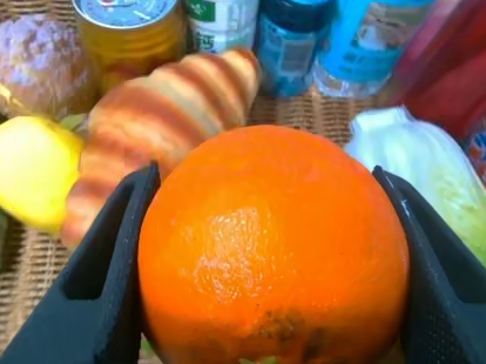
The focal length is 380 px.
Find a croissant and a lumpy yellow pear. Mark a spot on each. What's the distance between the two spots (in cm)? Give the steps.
Croissant: pixel (170, 108), depth ≈ 18.2 cm
Lumpy yellow pear: pixel (29, 154), depth ≈ 20.5 cm
Gap in the image plane ≈ 8.2 cm
Depth gap = 20.5 − 18.2 = 2.3 cm
Distance = √(gap in the image plane² + depth gap²) = √(8.2² + 2.3²) = 8.5 cm
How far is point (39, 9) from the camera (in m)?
0.278
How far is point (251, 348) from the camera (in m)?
0.081
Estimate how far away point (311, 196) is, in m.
0.086
